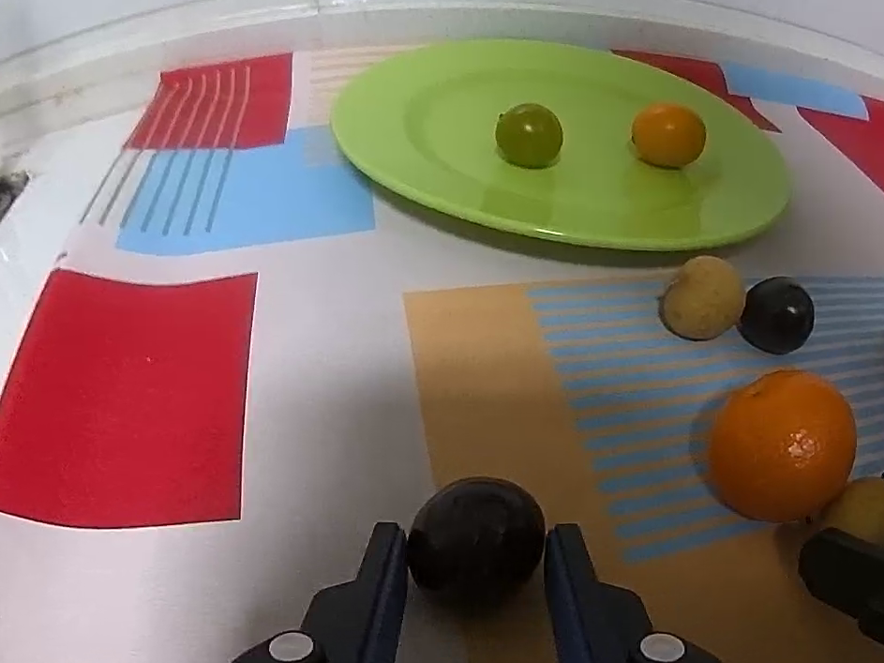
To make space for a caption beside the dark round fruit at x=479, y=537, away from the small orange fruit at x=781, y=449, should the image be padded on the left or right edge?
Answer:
left
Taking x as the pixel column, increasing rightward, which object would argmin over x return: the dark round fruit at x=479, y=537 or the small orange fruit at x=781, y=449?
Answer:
the dark round fruit
